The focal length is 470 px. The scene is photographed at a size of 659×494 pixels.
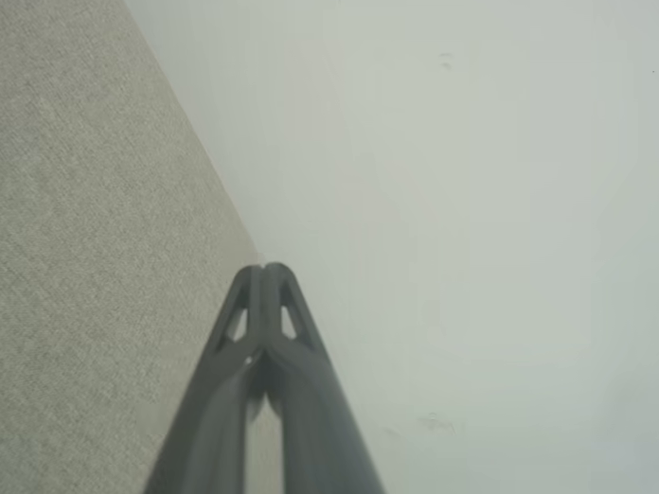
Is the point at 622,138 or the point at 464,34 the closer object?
the point at 464,34

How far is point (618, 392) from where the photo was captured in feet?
3.010

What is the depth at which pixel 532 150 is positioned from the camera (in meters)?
0.625

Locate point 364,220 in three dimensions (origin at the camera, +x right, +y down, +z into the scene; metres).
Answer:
(0.048, -0.039, 0.680)

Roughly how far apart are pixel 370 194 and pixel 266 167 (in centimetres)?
14.9

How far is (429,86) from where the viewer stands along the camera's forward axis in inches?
22.48

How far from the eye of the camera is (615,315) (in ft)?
2.628

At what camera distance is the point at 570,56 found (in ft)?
1.828

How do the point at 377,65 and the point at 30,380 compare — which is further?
the point at 377,65

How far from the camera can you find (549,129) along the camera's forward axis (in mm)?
607

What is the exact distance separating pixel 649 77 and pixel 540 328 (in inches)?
16.40

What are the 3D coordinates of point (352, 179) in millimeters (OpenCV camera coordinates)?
(30, -93, 640)

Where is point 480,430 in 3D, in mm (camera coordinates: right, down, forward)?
(309, 378, 988)

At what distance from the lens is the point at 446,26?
1.747 feet

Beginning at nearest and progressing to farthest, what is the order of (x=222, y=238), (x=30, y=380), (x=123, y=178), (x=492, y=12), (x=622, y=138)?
(x=30, y=380)
(x=123, y=178)
(x=222, y=238)
(x=492, y=12)
(x=622, y=138)

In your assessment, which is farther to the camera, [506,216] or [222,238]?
[506,216]

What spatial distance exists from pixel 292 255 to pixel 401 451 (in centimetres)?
58.5

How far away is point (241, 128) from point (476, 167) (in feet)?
1.026

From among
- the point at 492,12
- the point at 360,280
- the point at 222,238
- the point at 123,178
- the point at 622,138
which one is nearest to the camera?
the point at 123,178

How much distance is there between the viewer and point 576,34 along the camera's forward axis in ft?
1.780

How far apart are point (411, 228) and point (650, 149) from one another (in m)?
0.318

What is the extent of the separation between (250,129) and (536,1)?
354 mm

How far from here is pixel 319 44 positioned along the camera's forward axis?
53.9cm
